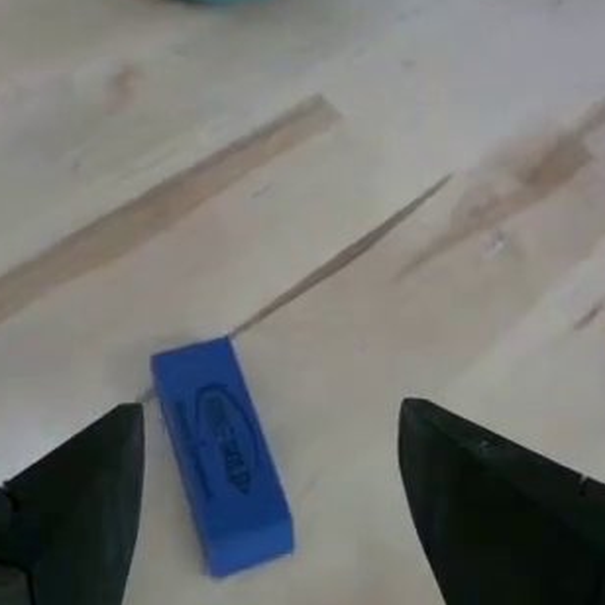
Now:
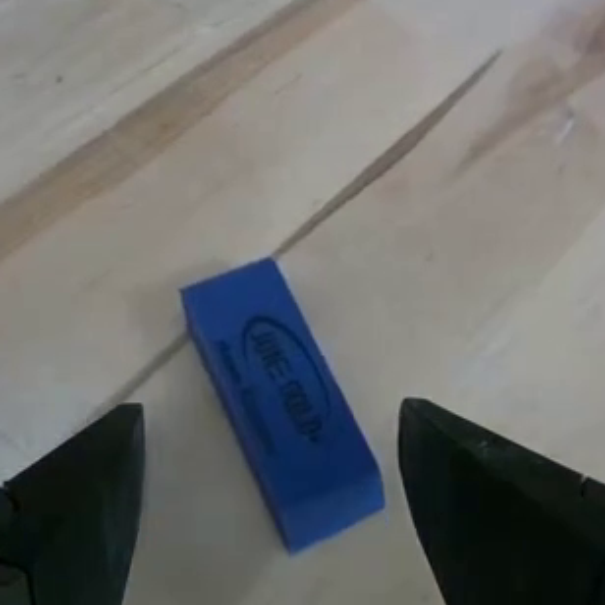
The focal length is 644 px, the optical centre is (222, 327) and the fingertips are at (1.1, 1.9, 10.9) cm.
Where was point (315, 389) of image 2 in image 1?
[248, 449]
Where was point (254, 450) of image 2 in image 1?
[195, 495]
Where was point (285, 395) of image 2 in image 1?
[224, 452]
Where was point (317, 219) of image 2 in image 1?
[271, 307]
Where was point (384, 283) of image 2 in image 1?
[321, 367]
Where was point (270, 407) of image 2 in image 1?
[211, 460]
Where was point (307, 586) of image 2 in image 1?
out of view
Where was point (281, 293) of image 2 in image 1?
[232, 368]
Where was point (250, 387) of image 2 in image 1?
[197, 442]
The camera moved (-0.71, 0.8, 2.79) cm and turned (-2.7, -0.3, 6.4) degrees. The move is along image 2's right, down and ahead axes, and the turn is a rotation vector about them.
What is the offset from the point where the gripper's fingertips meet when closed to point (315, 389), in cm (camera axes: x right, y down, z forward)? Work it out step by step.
Match in image 1: (248, 449)
Lens distortion: small
With the camera's turn undone = (248, 449) rotated by (2.7, 0.3, -6.4) degrees = (263, 414)
Shift in x = 263 − 315 = -52 px
Pixels from centre = 263 − 222 = 41 px
Depth = (focal length × move right − pixels from centre × move ahead) ÷ shift = (644 × (-0.71) − 41 × 2.79) ÷ (-52) = (-457.24 − 114.39) ÷ (-52) = -571.63 ÷ (-52) = 11.0 cm
Right of the camera = (x − centre x) × depth ÷ focal length = (315 − 222) × 11.0 ÷ 644 = 1.6 cm
Down from the camera = (y − centre y) × depth ÷ focal length = (389 − 327) × 11.0 ÷ 644 = 1.1 cm
Offset = (right, down, depth) − fingertips = (1.6, 1.1, 11.0) − (1.1, 1.9, 10.9) = (0.5, -0.8, 0.1) cm
Between the fingers? yes
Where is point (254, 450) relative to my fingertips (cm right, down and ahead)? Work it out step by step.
Match in image 1: (195, 495)
Lens distortion: small
With the camera's turn undone = (195, 495) rotated by (2.7, 0.3, -6.4) degrees = (216, 465)
Shift in x = 216 − 254 = -38 px
Pixels from centre = 216 − 222 = -6 px
Depth = (focal length × move right − pixels from centre × move ahead) ÷ shift = (644 × (-0.71) − (-6) × 2.79) ÷ (-38) = (-457.24 − (-16.74)) ÷ (-38) = -440.5 ÷ (-38) = 11.6 cm
Right of the camera = (x − centre x) × depth ÷ focal length = (254 − 222) × 11.6 ÷ 644 = 0.6 cm
Down from the camera = (y − centre y) × depth ÷ focal length = (450 − 327) × 11.6 ÷ 644 = 2.2 cm
Offset = (right, down, depth) − fingertips = (0.6, 2.2, 11.6) − (1.1, 1.9, 10.9) = (-0.5, 0.3, 0.7) cm
Between the fingers? maybe
